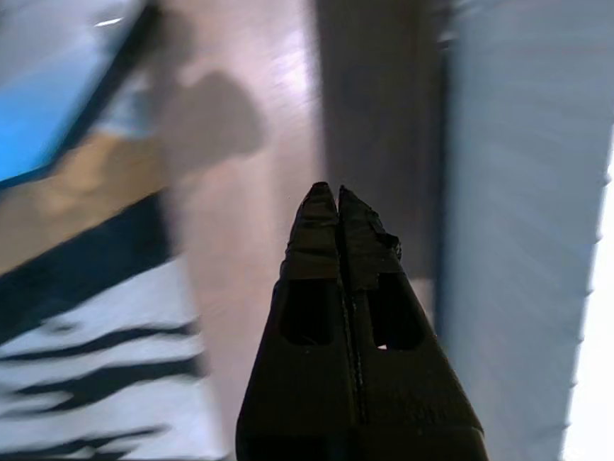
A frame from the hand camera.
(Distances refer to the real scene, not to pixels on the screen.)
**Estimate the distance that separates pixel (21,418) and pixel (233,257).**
40.4 cm.

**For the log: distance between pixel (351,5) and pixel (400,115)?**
13.8 cm.

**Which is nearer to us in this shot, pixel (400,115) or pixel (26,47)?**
Pixel (26,47).

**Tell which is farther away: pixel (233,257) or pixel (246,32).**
Pixel (233,257).

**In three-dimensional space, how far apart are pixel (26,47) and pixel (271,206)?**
34.2 cm.

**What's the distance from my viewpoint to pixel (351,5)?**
50.6 cm.

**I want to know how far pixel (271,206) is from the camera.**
58.1 cm.

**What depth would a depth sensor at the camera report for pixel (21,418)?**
64.7 cm.

